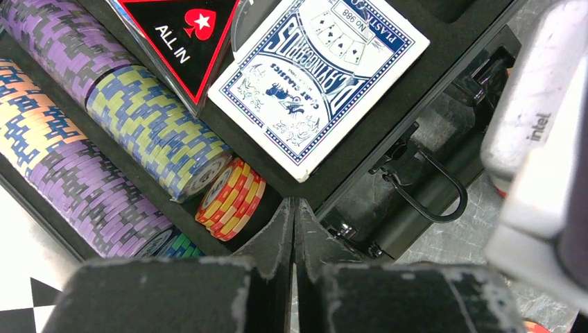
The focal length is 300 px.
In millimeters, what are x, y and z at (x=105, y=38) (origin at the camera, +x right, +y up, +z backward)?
(-101, 67, -155)

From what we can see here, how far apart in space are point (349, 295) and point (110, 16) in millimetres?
194

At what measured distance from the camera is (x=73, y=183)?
0.487 feet

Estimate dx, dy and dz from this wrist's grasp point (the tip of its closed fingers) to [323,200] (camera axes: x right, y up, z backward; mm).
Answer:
(14, 2, -1)

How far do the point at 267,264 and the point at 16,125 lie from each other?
0.164 m

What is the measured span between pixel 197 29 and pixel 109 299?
0.142 meters

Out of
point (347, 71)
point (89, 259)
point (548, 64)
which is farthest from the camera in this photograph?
point (89, 259)

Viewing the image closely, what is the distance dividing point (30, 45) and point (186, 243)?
12.8 cm

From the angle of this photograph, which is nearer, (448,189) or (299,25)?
(299,25)

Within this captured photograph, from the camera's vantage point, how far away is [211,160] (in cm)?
14.4

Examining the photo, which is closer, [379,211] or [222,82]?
[222,82]

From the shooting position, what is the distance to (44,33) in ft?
0.482

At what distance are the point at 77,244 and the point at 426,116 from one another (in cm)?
22.3

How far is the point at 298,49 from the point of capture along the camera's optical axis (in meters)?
0.141

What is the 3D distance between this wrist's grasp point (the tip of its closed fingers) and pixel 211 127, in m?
0.059

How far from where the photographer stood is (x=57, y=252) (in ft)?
0.615

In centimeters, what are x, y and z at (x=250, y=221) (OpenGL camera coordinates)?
(-2.5, -2.8, -15.5)

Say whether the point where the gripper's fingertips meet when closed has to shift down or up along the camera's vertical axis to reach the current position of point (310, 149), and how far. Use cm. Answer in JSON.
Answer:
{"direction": "up", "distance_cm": 2.7}

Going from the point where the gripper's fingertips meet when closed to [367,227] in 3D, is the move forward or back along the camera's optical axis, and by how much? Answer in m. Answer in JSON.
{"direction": "forward", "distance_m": 0.050}

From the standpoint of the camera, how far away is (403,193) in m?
0.171

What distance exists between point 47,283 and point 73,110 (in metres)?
0.105

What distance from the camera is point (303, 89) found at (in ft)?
0.463

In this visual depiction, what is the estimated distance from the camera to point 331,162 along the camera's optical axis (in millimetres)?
149

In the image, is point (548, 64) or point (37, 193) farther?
point (37, 193)

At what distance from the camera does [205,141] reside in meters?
0.146

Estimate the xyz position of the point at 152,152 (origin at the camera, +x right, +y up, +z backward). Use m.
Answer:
(-0.070, 0.007, -0.142)

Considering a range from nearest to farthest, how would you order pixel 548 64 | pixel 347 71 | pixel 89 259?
pixel 548 64
pixel 347 71
pixel 89 259
